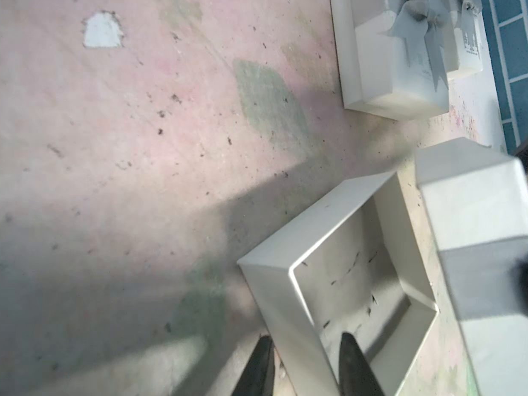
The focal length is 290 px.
Could you estimate how far the lid at pixel (481, 229) is from the camera? [centimetres]

7.2 centimeters

Alignment to the lid at pixel (481, 229), two components please: lateral and vertical. [centimetres]

4.4 centimeters to the right, then 4.4 centimeters up

